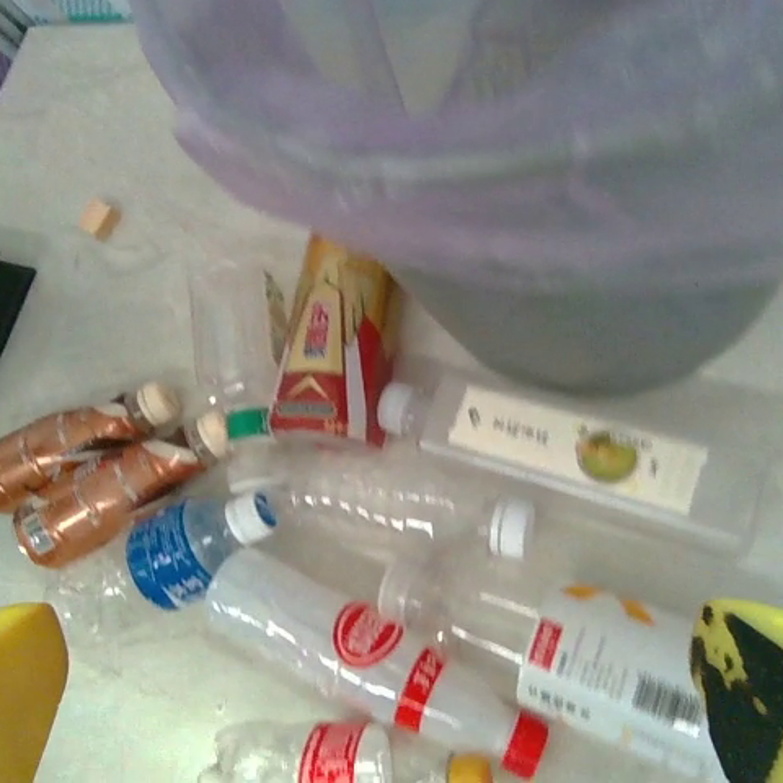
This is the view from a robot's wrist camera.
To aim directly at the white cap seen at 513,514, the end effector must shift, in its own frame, down.
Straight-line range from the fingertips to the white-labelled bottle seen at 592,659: 0.237 m.
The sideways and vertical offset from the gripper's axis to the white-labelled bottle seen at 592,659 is 0.101 m right and 0.163 m down.
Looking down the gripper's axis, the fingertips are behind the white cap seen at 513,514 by 0.211 m.
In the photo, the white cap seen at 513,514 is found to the right of the gripper.
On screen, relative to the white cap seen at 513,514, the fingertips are lower.
